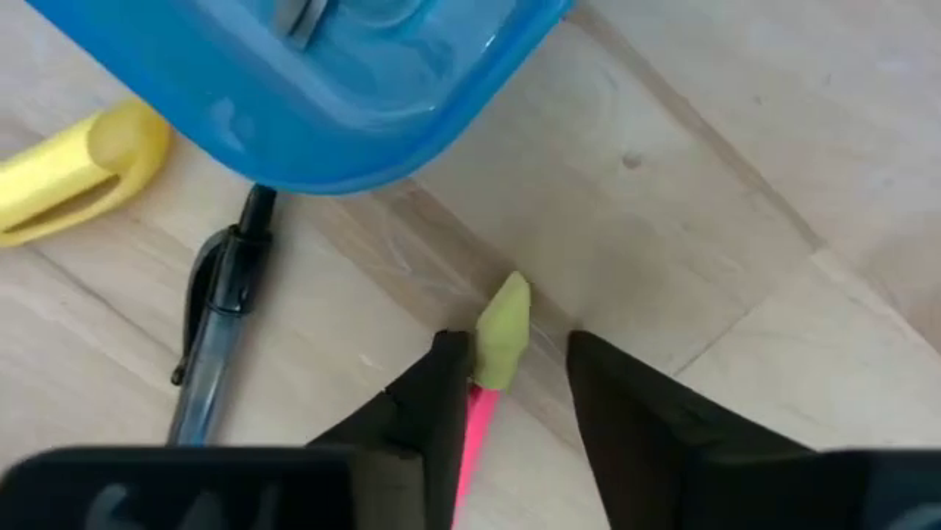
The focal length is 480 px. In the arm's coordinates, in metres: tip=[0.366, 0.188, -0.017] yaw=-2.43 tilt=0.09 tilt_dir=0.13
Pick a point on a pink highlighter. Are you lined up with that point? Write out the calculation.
Pink highlighter: pixel (497, 354)
Where the gripper would land: (519, 347)
Error right in the picture ≈ -0.005 m
Error up in the picture ≈ 0.005 m
Picture right, in the arm's axes = (cos(yaw), sin(yaw)) = (cos(-2.43), sin(-2.43)) = (-0.757, -0.653)
Picture up, in the arm's axes = (-sin(yaw), cos(yaw)) = (0.653, -0.757)
Move = error right × picture right + error up × picture up = -0.005 × (-0.757, -0.653) + 0.005 × (0.653, -0.757) = (0.007, -0.001) m
Goal = tip + move = (0.366, 0.188) + (0.007, -0.001) = (0.373, 0.187) m
Distance to move = √(0.007² + (-0.001)²) = 0.007 m
Lined up (within 0.02 m)? 0.007 < 0.02, so yes
